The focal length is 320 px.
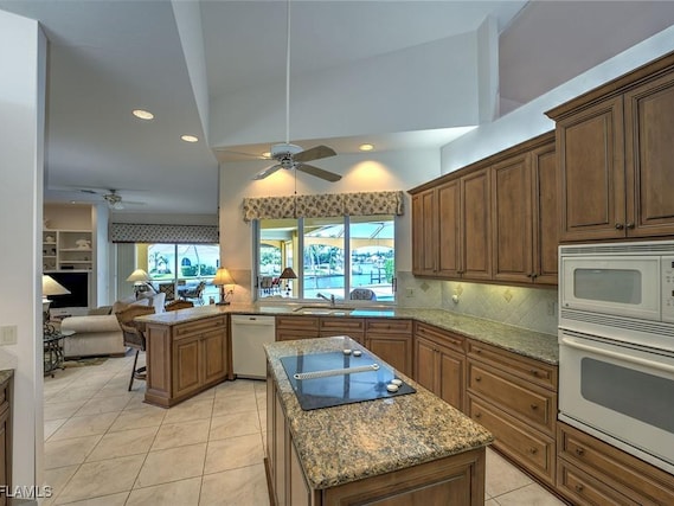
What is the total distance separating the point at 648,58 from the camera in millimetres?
2011

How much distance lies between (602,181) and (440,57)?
261 cm

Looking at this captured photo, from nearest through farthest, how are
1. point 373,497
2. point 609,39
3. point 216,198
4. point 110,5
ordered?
point 373,497 → point 110,5 → point 609,39 → point 216,198

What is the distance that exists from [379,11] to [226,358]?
4270mm

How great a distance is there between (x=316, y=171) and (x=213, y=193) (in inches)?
186

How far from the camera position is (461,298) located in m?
3.77

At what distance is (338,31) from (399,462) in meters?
3.86

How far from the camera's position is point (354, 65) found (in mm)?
3871

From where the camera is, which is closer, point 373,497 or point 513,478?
point 373,497

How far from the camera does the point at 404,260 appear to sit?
4372 mm

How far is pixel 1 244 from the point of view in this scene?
1924 mm

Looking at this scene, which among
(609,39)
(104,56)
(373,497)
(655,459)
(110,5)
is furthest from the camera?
(609,39)

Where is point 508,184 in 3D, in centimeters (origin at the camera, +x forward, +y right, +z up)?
(269, 147, 58)

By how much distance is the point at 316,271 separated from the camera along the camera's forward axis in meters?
4.83

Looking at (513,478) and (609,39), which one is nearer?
(513,478)

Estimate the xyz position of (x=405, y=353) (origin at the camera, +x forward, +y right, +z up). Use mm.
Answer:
(3635, 787, -1144)

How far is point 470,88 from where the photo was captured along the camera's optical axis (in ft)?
11.5

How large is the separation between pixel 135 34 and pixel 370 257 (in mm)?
3404

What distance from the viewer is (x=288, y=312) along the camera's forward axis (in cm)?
404

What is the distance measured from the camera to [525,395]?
2.21m

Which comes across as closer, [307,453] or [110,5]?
[307,453]

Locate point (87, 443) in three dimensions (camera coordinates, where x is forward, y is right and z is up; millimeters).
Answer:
(2790, -2088, -1599)

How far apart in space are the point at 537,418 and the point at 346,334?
2086mm
